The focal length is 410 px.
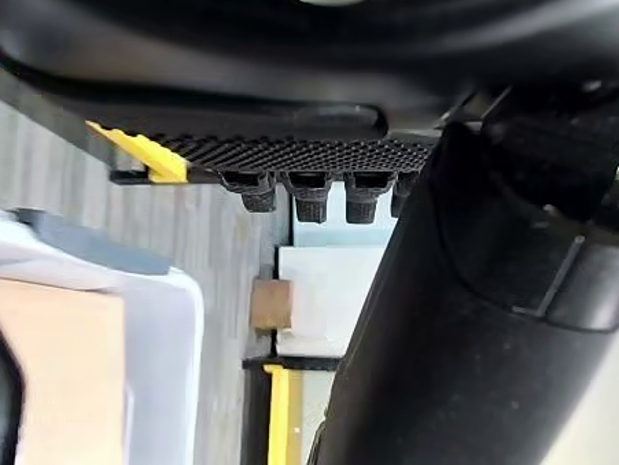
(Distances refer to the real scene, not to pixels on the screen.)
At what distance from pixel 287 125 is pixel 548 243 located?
1.56 inches

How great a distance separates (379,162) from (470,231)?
0.034 m

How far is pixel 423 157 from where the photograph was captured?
0.266ft

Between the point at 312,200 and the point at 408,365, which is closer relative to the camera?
the point at 408,365

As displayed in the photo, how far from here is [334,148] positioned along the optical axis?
80 mm

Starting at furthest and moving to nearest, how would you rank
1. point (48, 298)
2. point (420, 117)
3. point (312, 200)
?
1. point (48, 298)
2. point (312, 200)
3. point (420, 117)

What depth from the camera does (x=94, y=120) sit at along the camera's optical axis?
0.222ft

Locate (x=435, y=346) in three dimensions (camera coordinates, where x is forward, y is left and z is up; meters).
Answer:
(0.065, -0.020, -0.018)

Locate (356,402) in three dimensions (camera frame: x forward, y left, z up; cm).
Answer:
(7.8, -0.9, -3.3)

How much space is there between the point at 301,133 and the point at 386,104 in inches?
0.55

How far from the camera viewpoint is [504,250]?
55 mm

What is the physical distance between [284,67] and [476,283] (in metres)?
0.039

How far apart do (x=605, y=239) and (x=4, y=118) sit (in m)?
0.979

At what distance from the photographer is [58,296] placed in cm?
44.7

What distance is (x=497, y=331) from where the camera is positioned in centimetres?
6.0

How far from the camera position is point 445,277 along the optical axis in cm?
6.1

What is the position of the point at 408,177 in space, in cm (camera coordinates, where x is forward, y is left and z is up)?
(12.6, -3.0, 1.7)

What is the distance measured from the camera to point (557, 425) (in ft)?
0.221

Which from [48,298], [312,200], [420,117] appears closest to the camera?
[420,117]

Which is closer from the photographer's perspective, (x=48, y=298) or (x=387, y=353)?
(x=387, y=353)

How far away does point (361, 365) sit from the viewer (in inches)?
3.04

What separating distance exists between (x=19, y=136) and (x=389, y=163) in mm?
948

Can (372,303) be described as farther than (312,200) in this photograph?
No
